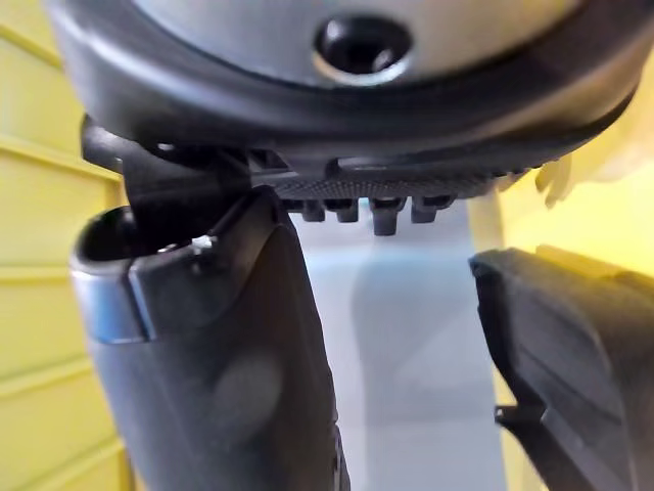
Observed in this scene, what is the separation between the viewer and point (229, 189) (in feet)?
0.219

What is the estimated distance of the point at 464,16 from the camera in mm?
47

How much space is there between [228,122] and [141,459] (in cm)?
6.4

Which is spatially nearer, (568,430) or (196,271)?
(196,271)

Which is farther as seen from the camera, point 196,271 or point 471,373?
point 471,373

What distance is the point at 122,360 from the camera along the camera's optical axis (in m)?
0.049

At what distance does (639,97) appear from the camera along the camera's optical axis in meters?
0.079

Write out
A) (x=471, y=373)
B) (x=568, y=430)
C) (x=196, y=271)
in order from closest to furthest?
(x=196, y=271) → (x=568, y=430) → (x=471, y=373)

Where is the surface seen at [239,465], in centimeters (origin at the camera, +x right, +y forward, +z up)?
(-2.0, 6.5, -4.5)

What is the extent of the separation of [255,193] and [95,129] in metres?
0.036

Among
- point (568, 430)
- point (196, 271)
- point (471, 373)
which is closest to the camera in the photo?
point (196, 271)

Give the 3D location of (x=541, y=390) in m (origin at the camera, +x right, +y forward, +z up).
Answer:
(0.053, 0.080, -0.036)

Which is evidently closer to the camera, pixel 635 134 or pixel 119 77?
pixel 119 77

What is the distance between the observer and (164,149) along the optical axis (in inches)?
2.62

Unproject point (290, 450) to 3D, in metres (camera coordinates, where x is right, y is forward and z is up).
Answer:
(-0.010, 0.074, -0.048)

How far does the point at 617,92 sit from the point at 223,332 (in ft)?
0.274

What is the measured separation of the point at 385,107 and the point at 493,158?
0.030m

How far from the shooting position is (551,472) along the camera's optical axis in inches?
2.97

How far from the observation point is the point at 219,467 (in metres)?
0.062

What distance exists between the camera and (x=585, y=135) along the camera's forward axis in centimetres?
6.6

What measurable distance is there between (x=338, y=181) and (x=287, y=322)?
0.036 m

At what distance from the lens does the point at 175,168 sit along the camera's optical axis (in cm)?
6.6

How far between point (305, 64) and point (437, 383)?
0.143 metres
